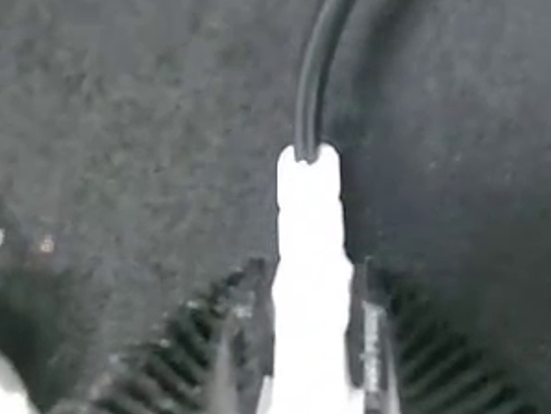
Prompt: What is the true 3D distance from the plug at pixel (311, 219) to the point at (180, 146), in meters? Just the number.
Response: 0.022

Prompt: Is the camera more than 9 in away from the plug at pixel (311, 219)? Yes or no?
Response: No.

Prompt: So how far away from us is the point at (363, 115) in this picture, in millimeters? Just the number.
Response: 114

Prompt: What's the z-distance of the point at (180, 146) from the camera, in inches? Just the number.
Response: 4.7

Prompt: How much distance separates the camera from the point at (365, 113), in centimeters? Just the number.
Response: 11.4

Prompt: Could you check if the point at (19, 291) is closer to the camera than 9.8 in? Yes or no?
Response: Yes.

